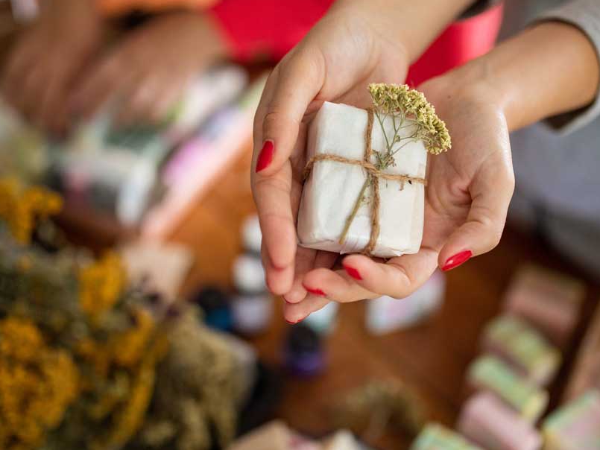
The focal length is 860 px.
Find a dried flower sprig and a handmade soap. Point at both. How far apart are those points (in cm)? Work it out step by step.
Dried flower sprig: at (402, 130), depth ≈ 44.2 cm
Handmade soap: at (350, 184), depth ≈ 43.1 cm
Gap across the image ≈ 3.9 cm
Depth gap = 44.2 − 43.1 = 1.1 cm
Distance = √(gap across the image² + depth gap²) = √(3.9² + 1.1²) = 4.1 cm
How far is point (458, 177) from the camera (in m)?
0.428
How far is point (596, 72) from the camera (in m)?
0.456
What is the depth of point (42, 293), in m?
0.542
